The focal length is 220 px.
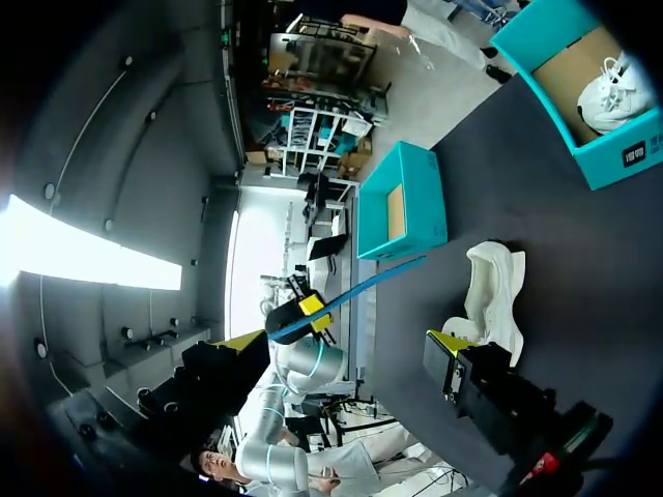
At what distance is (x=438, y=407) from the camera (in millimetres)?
475

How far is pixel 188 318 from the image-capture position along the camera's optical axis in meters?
3.64

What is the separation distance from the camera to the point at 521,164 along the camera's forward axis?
311 mm

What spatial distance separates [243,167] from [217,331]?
13.207ft

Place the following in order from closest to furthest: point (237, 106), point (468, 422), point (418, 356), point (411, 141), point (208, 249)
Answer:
point (468, 422) < point (418, 356) < point (411, 141) < point (237, 106) < point (208, 249)

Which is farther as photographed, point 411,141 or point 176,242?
point 176,242

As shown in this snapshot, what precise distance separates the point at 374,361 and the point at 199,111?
4023 millimetres

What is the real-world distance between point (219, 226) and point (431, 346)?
5351mm

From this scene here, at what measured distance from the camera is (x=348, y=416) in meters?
3.43

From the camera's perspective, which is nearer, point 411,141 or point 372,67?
point 411,141

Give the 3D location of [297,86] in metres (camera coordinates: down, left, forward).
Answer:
(-2.449, 0.730, 2.410)

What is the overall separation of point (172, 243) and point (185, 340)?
1745 mm

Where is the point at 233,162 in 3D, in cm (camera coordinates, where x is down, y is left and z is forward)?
(-210.4, 259.2, 412.6)

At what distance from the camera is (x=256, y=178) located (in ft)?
15.68

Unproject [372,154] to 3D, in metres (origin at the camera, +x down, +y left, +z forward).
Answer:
(-1.651, -0.402, 3.317)

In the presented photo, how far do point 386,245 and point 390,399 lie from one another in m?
0.64

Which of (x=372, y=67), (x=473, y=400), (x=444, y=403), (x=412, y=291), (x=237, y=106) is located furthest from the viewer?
(x=372, y=67)

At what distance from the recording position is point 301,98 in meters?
2.55

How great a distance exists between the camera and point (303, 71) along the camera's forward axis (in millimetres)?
2512

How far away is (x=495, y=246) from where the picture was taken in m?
0.32

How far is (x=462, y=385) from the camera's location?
65 mm

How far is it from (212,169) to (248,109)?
2.17 m

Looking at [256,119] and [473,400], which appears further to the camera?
[256,119]
